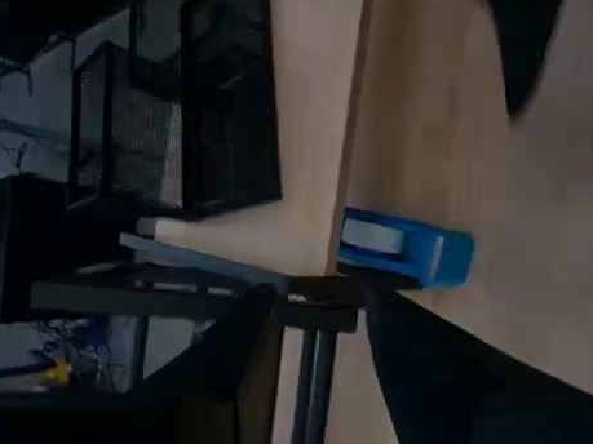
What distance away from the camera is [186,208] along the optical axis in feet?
1.067

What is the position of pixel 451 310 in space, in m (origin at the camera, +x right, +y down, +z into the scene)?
(0.132, 0.076, 0.360)

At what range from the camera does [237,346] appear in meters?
0.069

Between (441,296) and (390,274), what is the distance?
0.061 m

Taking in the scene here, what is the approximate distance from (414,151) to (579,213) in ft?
0.467

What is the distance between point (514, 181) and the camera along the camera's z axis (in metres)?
0.337

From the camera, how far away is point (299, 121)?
0.286 meters

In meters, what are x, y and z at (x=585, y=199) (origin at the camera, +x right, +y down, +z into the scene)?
(0.208, -0.016, 0.306)

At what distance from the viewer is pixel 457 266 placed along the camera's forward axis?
340 millimetres

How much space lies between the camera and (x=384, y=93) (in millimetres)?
420

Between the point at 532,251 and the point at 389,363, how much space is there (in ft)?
0.940

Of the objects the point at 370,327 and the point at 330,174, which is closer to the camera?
the point at 370,327

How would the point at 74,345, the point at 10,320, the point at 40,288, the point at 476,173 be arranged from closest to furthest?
the point at 40,288 → the point at 476,173 → the point at 10,320 → the point at 74,345

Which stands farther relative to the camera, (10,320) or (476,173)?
(10,320)

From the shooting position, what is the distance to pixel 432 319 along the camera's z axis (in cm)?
8.4

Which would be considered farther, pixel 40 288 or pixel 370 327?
pixel 40 288

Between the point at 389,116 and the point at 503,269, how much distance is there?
0.580ft

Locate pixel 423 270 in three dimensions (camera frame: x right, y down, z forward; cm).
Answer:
(9.7, 3.7, 32.6)

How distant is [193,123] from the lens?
0.326 m

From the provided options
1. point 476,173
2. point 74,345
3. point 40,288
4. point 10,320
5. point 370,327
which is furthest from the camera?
point 74,345

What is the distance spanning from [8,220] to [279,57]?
5.757 feet

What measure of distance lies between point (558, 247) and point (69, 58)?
3.200 metres

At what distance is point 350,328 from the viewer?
0.266 metres
